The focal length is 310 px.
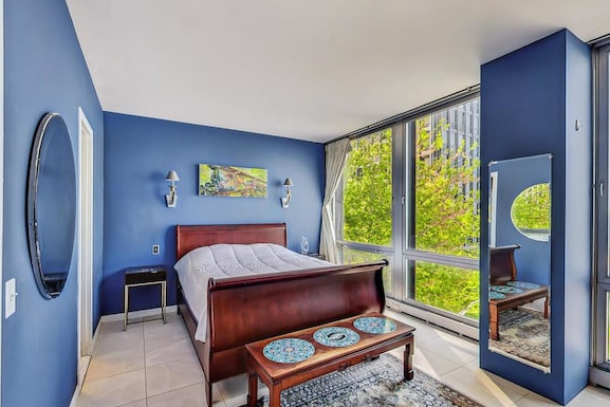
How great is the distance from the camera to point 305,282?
255 centimetres

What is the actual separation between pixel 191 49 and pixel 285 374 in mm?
2373

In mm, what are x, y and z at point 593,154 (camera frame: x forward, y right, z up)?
(2289, 2167, 364)

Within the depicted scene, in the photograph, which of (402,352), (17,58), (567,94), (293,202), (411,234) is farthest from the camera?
(293,202)

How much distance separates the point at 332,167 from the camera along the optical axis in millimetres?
5208

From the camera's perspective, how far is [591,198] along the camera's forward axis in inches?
89.9

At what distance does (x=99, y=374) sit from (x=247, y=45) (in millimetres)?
2848

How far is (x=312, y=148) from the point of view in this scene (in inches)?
209

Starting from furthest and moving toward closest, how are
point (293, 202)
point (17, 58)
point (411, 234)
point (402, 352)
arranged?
point (293, 202) > point (411, 234) > point (402, 352) > point (17, 58)

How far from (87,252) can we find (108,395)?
1.28 m

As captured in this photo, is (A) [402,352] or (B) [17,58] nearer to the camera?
(B) [17,58]

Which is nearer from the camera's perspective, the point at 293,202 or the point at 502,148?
the point at 502,148

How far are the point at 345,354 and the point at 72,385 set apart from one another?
1830mm

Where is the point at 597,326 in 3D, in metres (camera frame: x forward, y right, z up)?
(2.28, 2.22, -0.93)

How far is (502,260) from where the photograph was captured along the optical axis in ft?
8.07

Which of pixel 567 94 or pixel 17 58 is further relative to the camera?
pixel 567 94

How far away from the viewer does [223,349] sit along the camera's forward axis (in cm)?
215

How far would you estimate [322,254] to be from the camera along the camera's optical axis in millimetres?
5204

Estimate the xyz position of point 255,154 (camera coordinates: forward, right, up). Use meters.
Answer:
(4.73, -0.75, 0.74)

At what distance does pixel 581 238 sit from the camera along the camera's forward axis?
2217 millimetres

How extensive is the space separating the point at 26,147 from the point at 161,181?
2.88m

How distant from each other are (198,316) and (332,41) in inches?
93.6

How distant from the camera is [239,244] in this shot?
14.3ft
